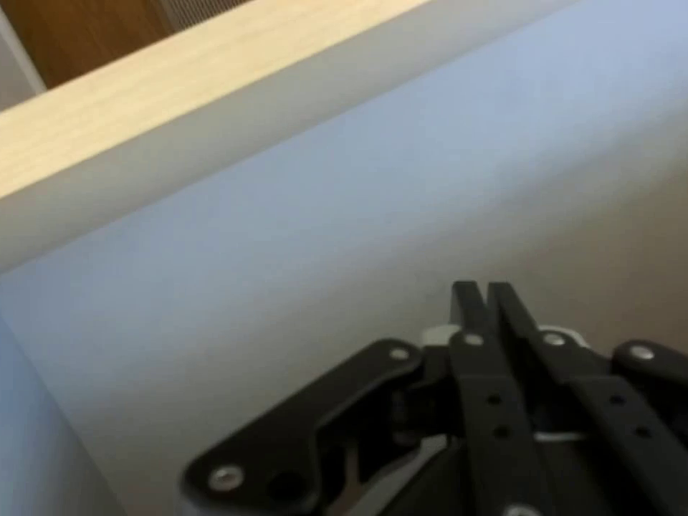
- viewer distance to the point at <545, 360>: 11.6 cm
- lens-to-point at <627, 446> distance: 8.1 cm
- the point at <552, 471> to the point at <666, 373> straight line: 4.4 cm
